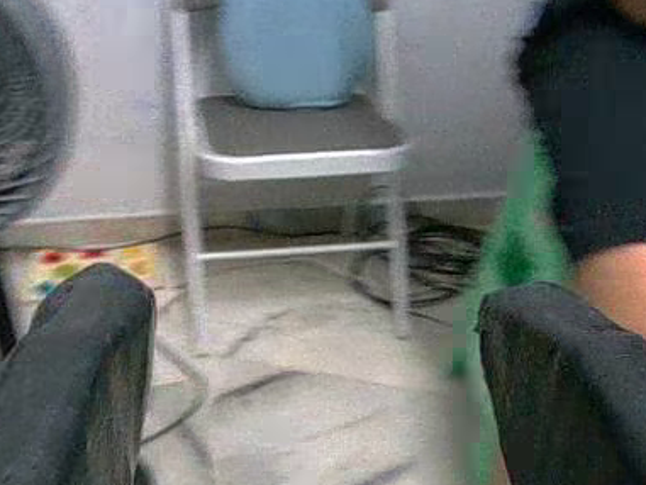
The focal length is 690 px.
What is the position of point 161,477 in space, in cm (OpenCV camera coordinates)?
(-25.0, 36.4, 103.7)

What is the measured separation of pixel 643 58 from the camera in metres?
0.712

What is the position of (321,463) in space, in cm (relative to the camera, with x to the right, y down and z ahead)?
(-0.5, 35.0, 108.2)

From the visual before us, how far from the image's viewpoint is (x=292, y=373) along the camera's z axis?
1.246 metres

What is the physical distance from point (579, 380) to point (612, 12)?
770 mm

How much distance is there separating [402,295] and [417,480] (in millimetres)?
384

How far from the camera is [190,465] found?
106.3cm

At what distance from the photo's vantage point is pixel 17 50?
1.761ft

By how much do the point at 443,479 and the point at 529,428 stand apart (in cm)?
105.6

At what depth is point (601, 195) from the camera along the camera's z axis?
0.667 metres

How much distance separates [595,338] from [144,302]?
56 millimetres

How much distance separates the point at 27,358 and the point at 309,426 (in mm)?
1117

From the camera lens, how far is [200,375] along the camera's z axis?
1227 mm

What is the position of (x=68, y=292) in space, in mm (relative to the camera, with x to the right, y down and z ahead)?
(-33, 7, 87)

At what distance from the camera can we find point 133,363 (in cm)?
8.3

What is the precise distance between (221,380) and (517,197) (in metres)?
0.588

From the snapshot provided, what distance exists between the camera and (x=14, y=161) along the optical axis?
0.568m

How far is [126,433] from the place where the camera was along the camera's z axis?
8.0cm
